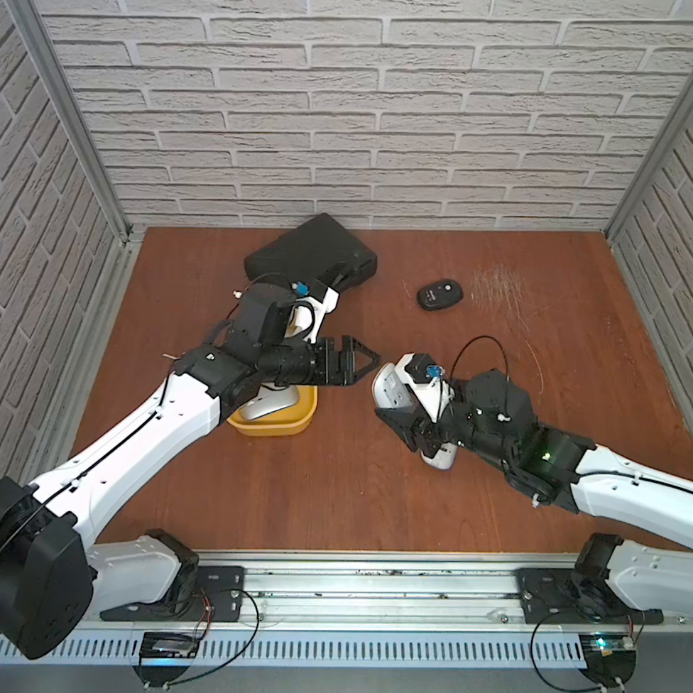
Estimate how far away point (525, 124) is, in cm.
104.9
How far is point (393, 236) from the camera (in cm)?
122.7
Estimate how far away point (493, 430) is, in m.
0.61
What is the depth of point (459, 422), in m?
0.68
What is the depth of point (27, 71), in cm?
89.6
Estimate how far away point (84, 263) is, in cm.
111.6
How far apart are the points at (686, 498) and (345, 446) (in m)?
0.53
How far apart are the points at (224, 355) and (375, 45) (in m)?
0.63
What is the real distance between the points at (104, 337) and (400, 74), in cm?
78.3
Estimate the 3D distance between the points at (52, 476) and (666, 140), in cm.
117.2
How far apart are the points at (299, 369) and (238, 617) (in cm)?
38.4
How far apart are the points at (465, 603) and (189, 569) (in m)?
0.41
